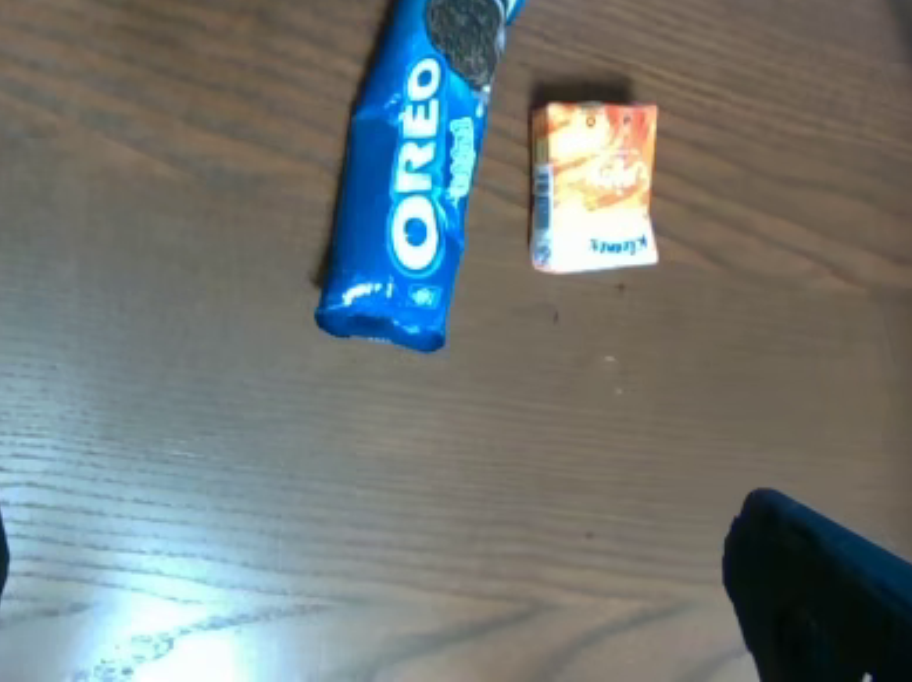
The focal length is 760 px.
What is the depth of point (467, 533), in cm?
36.4
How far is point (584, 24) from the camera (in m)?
0.358
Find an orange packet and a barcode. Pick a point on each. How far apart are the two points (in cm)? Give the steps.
Orange packet: at (594, 139), depth ~ 33.1 cm
Barcode: at (540, 169), depth ~ 33.8 cm
Offset in the image plane ~ 2.5 cm
Depth offset = 33.8 - 33.1 = 0.7 cm
Total distance = sqrt(offset in the image plane**2 + depth offset**2) = sqrt(2.5**2 + 0.7**2) = 2.6 cm
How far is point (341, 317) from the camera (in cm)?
31.8
